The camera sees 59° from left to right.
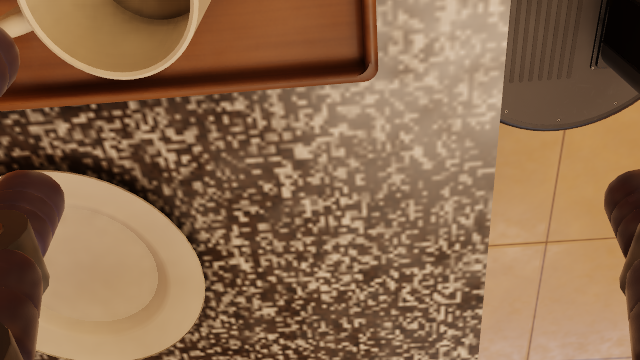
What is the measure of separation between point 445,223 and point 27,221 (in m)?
0.38

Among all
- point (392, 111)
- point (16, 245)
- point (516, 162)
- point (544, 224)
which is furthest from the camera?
point (544, 224)

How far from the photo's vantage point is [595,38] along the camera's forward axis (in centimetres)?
127.1

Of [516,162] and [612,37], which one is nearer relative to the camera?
[612,37]

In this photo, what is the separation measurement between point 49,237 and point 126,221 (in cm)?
31.7

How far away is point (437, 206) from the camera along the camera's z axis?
1.528 feet

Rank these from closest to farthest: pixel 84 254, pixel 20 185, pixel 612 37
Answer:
pixel 20 185 < pixel 84 254 < pixel 612 37

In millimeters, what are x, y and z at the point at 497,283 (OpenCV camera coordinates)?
(637, 371, 2036)

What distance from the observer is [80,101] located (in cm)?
39.0

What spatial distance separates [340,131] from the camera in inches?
16.88

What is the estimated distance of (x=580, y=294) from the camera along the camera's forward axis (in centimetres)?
206.1

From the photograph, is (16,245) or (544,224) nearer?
(16,245)

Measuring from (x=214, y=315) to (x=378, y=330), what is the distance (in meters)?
0.16

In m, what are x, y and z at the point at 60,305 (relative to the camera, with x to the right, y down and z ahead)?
(-0.240, 0.116, 0.525)

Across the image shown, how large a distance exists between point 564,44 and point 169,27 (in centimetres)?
115.2

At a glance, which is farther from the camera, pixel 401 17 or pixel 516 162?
pixel 516 162

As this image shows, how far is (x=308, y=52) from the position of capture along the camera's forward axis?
0.39 m

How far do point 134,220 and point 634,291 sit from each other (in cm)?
39.7

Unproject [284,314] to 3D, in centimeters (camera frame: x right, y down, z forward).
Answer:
(-3.4, 12.7, 53.6)

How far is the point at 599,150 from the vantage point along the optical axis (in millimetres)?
1733

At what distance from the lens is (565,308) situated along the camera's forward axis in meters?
2.10

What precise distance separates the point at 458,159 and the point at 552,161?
4.759 ft

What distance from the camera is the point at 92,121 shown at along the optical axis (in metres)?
0.43
